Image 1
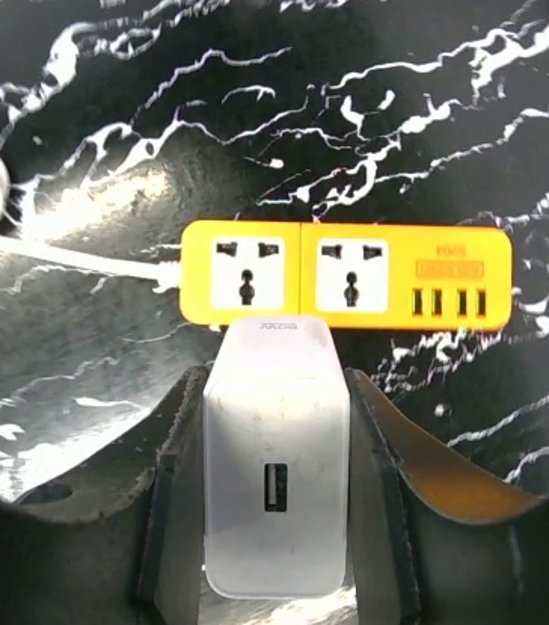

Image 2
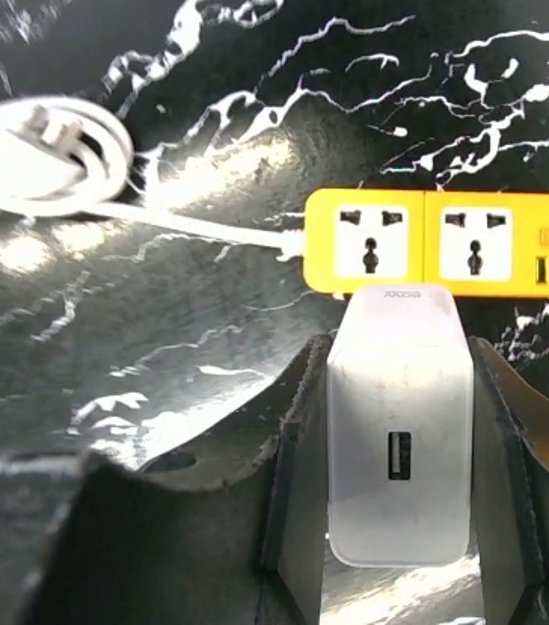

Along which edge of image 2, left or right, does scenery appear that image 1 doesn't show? left
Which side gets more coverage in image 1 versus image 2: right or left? right
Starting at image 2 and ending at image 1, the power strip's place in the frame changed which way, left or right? left
